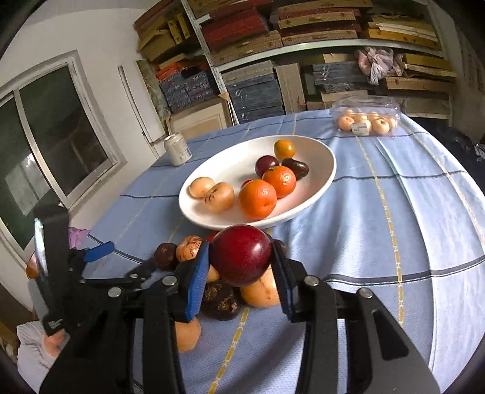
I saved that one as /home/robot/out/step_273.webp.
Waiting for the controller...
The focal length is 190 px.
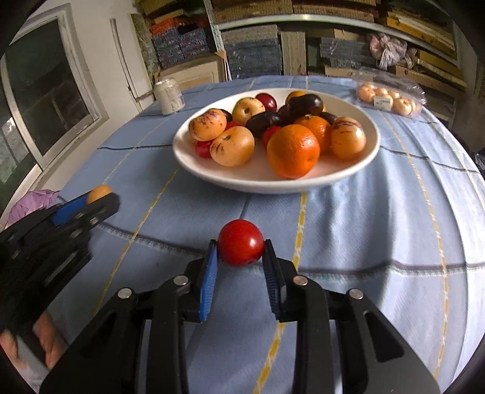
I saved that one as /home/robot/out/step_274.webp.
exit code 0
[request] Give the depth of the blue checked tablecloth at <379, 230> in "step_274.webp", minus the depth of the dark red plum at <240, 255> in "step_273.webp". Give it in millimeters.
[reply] 22 mm
